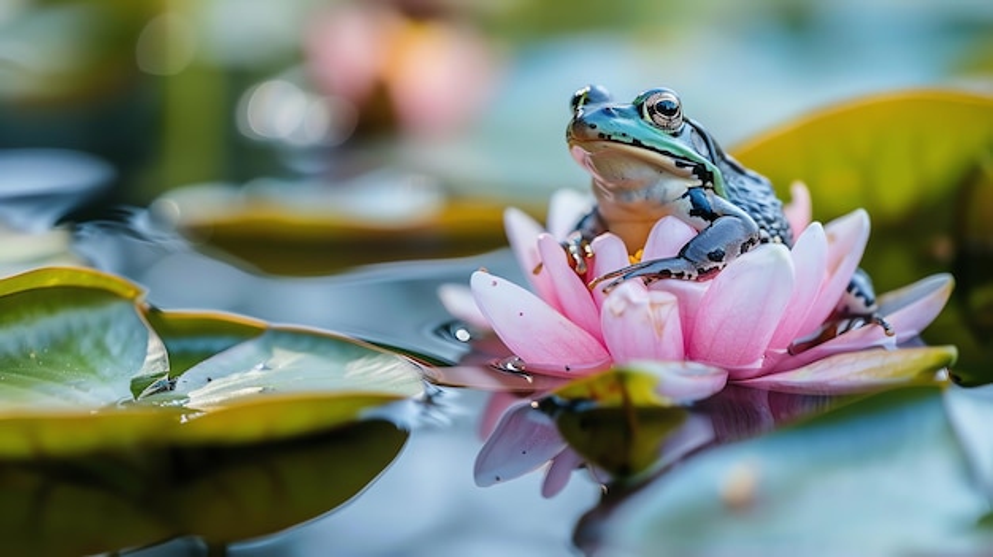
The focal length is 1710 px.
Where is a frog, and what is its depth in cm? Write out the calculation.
Position in the image: (681, 188)
Endpoints: (570, 124), (890, 334)
Apparent size = sqrt((890 - 570)**2 + (334 - 124)**2) = 383 px
Physical size ~ 8.2 cm
Distance from the camera = focal length * physical size / apparent size = 1710 * 8.2 / 383 = 36.6 cm
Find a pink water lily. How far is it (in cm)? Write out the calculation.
Position in the image: (709, 311)
Endpoints: (471, 288), (952, 349)
Apparent size = sqrt((952 - 471)**2 + (349 - 288)**2) = 485 px
Physical size ~ 10.2 cm
Distance from the camera = focal length * physical size / apparent size = 1710 * 10.2 / 485 = 36.0 cm
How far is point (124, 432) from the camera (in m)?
0.330
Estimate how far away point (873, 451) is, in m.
0.322
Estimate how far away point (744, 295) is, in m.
0.348
